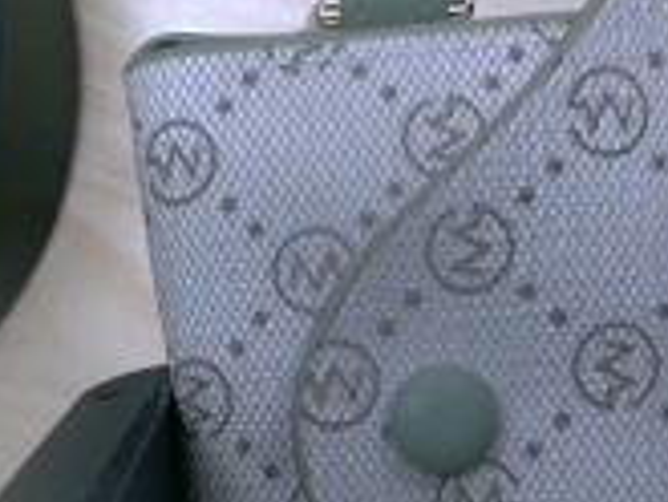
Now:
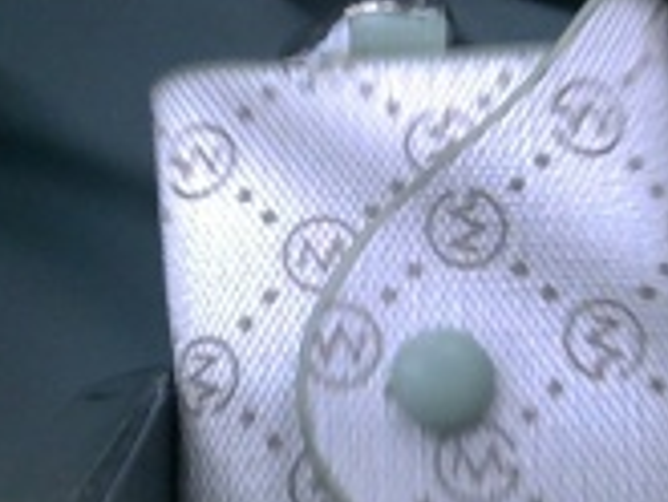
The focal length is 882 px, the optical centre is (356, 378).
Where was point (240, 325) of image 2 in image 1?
moved
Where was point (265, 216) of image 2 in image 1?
moved
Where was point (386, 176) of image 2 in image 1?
moved
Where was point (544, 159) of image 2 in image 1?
moved
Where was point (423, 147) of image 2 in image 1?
moved
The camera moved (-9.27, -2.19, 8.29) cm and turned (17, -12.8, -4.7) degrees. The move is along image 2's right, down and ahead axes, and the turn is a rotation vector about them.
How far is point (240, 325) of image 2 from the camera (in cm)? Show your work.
Match in image 1: it moved, so can't triangulate
Depth by eye ~ 9.1 cm
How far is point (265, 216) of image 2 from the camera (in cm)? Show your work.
Match in image 1: it moved, so can't triangulate
Depth by eye ~ 9.2 cm
